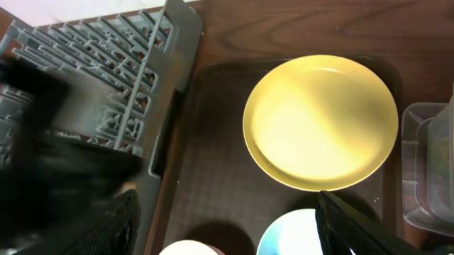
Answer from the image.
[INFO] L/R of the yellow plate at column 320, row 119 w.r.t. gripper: right
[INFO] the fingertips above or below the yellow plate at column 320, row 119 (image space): below
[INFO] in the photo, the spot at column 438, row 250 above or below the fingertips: below
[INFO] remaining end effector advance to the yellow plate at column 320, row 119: 21.2cm
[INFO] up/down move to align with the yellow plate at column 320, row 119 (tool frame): down: 4.8cm
